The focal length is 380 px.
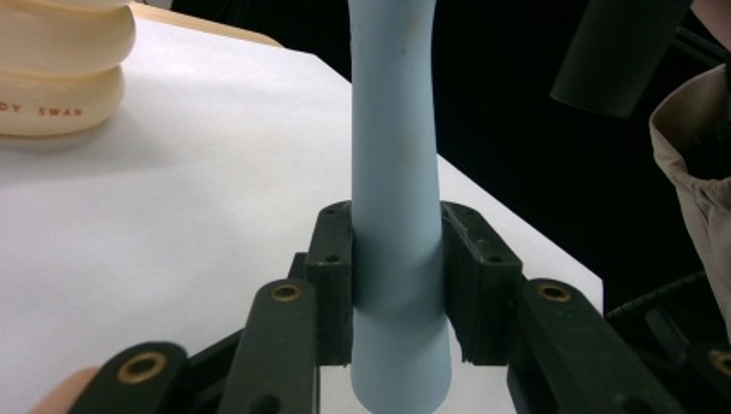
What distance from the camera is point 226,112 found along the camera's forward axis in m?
0.303

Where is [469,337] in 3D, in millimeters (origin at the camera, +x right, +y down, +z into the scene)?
(22, 27, 79)

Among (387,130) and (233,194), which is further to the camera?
(233,194)

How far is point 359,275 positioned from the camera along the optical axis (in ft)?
0.292

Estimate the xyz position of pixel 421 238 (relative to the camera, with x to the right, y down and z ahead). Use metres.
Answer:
(0.013, 0.007, 0.088)

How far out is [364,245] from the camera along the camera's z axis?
0.088m

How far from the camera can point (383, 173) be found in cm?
8.6

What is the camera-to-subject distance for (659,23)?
0.098m

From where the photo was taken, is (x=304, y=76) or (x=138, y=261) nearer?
(x=138, y=261)

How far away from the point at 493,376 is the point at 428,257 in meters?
0.175

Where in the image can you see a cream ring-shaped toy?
[61, 75]

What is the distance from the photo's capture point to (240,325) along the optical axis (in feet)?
0.545

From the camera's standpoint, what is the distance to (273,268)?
7.93 inches

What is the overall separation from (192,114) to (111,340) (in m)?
0.186

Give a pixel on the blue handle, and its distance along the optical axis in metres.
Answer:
(397,216), 0.086 metres

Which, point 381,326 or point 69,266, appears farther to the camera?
point 69,266

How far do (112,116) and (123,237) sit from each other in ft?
0.328

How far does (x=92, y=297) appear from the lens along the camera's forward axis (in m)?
0.142

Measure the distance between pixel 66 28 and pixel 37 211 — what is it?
0.078 m
